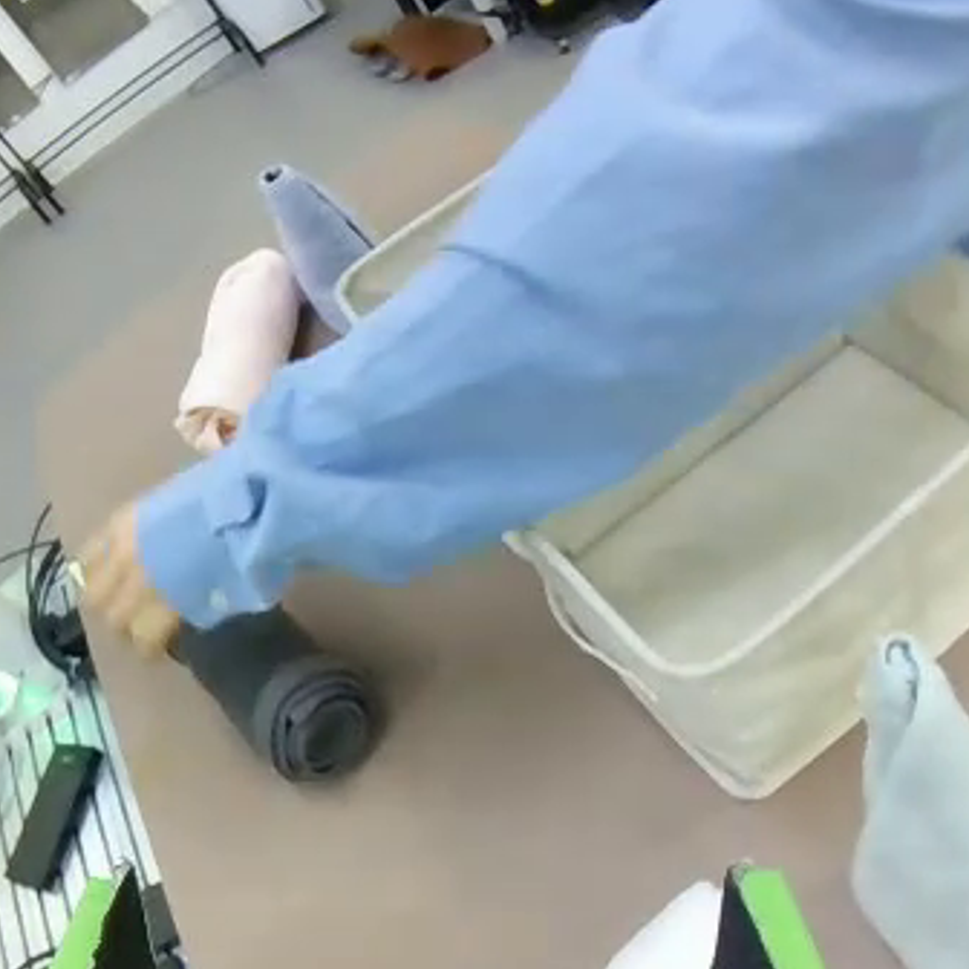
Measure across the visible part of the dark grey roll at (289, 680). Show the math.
Actual size ≈ 7.4 cm
Endpoints: (237, 726), (322, 652)
Size in pixels = √((322 − 237)² + (726 − 652)²) = 113 px
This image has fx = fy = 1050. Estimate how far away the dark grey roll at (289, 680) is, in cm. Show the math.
Depth = focal length × actual size / size in pixels = 1050 × 7.4 / 113 = 68.8 cm
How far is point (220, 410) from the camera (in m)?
0.85
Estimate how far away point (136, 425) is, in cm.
101.7
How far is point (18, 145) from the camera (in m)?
4.04
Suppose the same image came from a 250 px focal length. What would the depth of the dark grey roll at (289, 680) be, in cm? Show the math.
Depth = focal length × actual size / size in pixels = 250 × 7.4 / 113 = 16.4 cm
